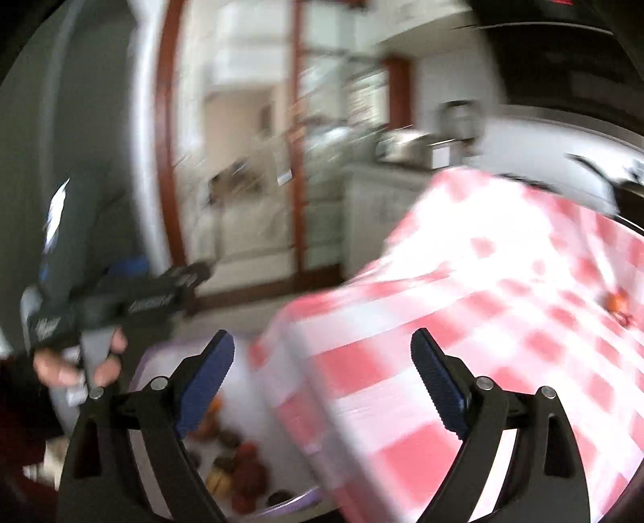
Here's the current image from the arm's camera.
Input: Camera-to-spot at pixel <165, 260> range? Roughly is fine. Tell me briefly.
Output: It's 1.2 metres away.
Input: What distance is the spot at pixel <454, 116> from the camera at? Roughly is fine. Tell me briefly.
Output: Approximately 1.0 metres.
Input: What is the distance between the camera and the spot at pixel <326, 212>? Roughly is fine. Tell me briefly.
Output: Depth: 1.6 metres.
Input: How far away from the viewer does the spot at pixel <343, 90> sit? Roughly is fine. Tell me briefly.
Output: 1.3 metres from the camera.
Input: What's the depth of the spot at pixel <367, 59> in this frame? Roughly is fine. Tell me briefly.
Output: It's about 1.2 metres away.
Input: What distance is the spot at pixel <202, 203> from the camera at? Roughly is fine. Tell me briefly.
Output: It's roughly 1.3 metres from the lens.
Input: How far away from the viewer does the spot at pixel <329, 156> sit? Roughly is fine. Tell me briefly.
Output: 1.4 metres from the camera.
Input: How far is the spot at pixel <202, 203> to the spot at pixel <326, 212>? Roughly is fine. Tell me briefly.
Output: They're about 0.8 metres apart.
